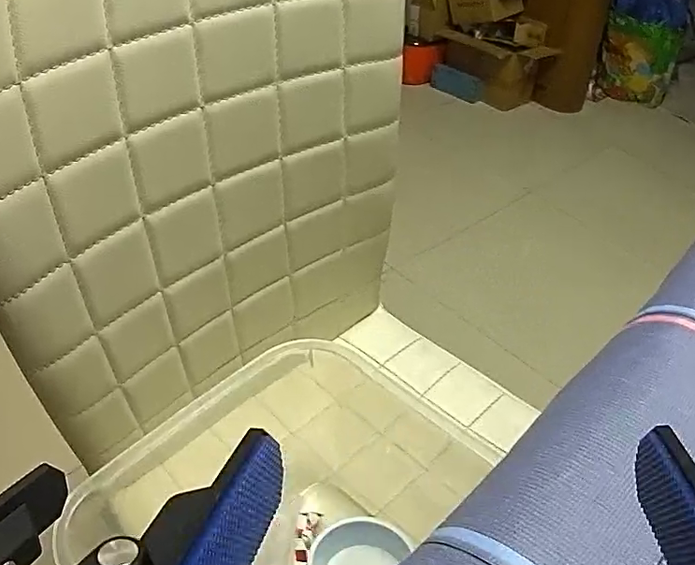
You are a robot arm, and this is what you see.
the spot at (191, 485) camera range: 0.52 metres.
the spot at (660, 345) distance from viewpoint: 0.25 metres.
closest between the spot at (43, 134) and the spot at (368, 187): The spot at (43, 134).
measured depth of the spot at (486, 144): 1.93 metres.
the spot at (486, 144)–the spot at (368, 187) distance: 1.51 metres.
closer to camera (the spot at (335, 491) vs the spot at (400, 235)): The spot at (335, 491).
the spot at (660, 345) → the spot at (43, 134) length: 0.37 metres.
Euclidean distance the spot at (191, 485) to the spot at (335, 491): 0.14 metres.
